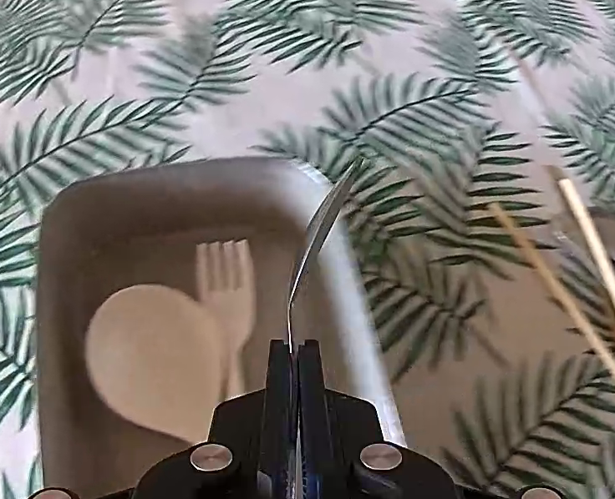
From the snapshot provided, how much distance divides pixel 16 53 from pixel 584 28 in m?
0.510

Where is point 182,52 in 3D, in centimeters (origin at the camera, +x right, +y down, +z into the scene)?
(-8.5, -13.4, 32.6)

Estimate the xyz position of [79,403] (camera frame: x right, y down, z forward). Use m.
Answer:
(-0.093, 0.064, 0.190)

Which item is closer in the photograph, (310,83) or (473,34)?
(310,83)

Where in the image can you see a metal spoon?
(325, 227)

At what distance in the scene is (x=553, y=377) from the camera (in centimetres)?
23.8

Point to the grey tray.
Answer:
(162,194)

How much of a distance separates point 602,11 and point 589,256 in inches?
14.18

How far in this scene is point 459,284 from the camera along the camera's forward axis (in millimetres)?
260

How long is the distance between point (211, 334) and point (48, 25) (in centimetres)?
29.0

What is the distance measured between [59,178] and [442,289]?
21.6cm

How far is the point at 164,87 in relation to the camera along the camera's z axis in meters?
0.307

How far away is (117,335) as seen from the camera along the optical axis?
19.6 cm

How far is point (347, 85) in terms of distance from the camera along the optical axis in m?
0.327

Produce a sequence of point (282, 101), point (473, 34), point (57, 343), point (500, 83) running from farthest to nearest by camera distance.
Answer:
point (473, 34)
point (500, 83)
point (282, 101)
point (57, 343)

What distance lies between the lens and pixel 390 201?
0.923ft

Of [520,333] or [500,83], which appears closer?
[520,333]

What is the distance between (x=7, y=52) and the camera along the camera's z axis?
1.022ft

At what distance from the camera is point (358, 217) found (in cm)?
27.4
